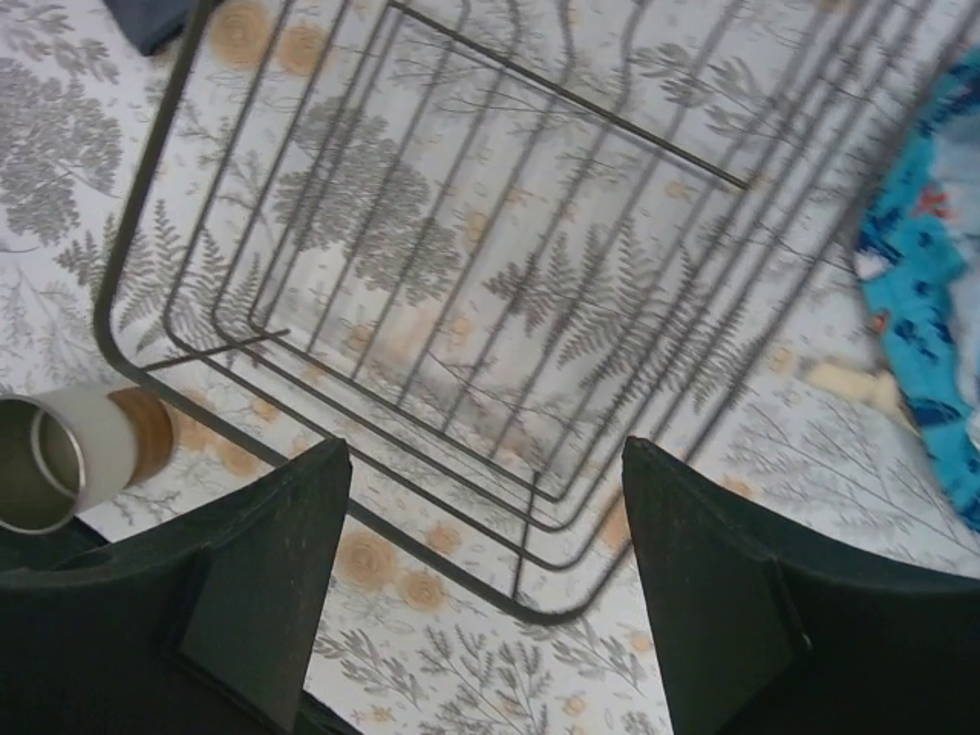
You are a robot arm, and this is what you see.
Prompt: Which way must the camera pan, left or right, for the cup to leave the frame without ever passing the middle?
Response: right

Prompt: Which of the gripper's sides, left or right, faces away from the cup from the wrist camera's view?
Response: right

